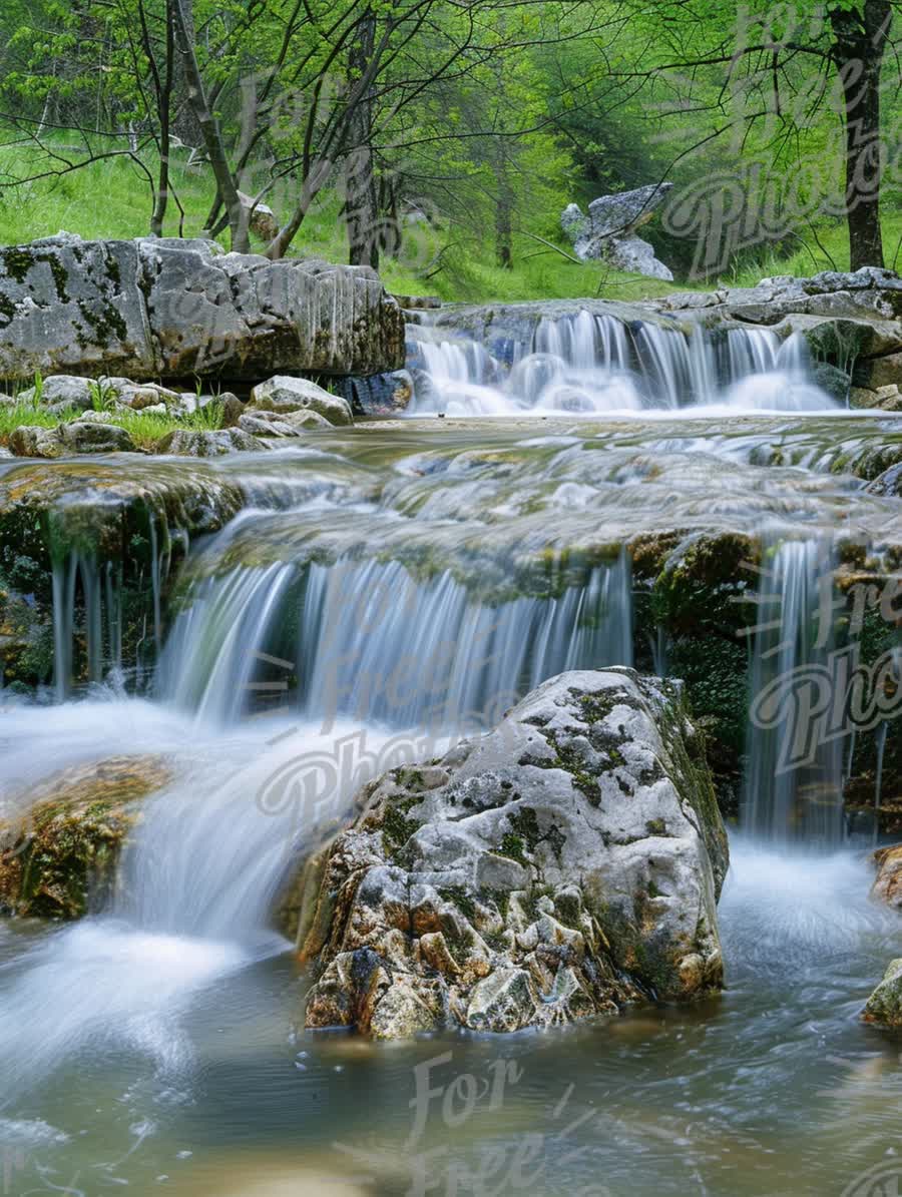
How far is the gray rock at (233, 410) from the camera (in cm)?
874.2
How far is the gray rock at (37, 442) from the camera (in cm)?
731.6
